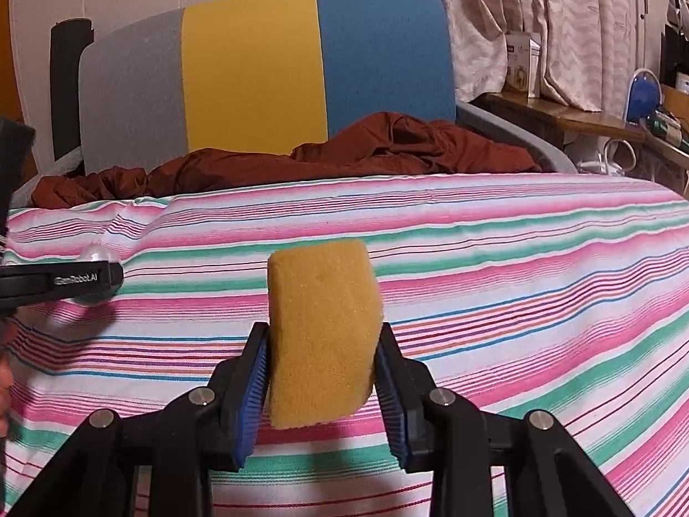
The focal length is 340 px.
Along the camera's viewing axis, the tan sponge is 4 inches out.
